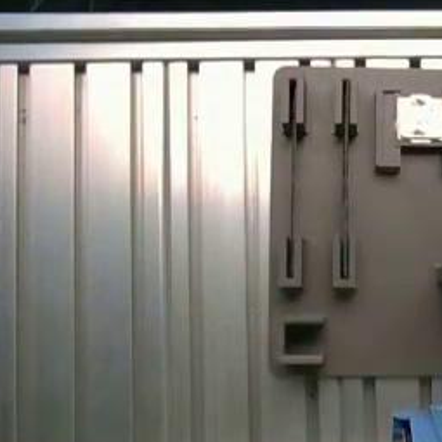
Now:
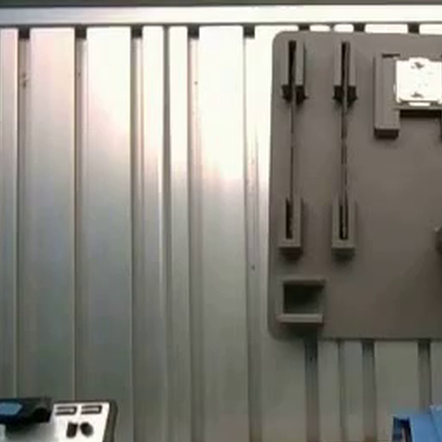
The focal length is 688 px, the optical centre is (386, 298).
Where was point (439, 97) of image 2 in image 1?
[440, 134]
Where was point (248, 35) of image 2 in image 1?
[249, 70]
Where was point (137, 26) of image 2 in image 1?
[137, 62]
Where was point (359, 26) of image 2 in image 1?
[360, 61]
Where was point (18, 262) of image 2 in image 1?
[18, 300]
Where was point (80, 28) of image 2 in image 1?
[80, 64]
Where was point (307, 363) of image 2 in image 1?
[308, 400]
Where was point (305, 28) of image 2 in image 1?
[306, 63]
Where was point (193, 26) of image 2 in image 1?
[193, 61]
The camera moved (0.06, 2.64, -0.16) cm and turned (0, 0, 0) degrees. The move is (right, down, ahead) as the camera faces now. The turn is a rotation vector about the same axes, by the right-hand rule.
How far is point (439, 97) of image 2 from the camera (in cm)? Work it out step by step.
Match in image 1: (440, 134)
Lens distortion: small
With the camera's turn undone = (440, 134) rotated by (0, 0, 0) degrees = (440, 134)
Disparity in y = 134 - 97 = 37 px
Pixels from centre = 134 - 298 = -164 px
Depth = (focal length × move down - pixels from centre × move ahead) / disparity = (688 × 2.64 - (-164) × (-0.16)) / 37 = (1816.32 - 26.24) / 37 = 1790.08 / 37 = 48.4 cm
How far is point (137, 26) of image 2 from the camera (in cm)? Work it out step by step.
Match in image 1: (137, 62)
Lens distortion: small
With the camera's turn undone = (137, 62) rotated by (0, 0, 0) degrees = (137, 62)
Disparity in y = 62 - 26 = 36 px
Pixels from centre = 62 - 298 = -236 px
Depth = (focal length × move down - pixels from centre × move ahead) / disparity = (688 × 2.64 - (-236) × (-0.16)) / 36 = (1816.32 - 37.76) / 36 = 1778.56 / 36 = 49.4 cm
